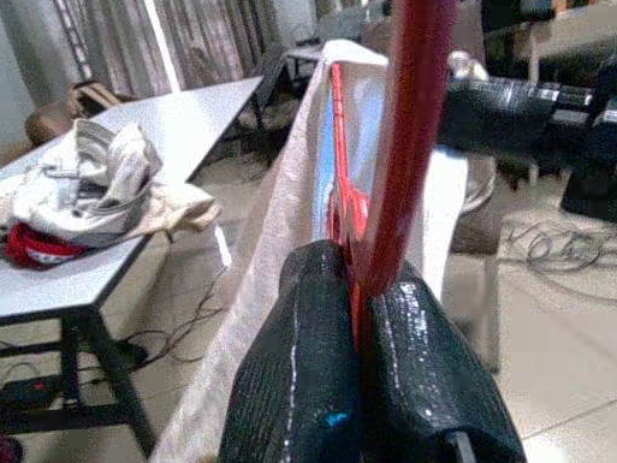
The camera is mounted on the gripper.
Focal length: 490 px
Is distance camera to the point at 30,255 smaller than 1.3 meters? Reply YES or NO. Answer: YES.
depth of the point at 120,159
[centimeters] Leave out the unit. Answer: 72.5
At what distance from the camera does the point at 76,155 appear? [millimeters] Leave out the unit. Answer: 787
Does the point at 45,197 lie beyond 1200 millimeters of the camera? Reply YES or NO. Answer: NO.
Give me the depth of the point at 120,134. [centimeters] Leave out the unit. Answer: 75.3
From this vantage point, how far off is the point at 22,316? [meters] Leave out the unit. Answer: 0.619
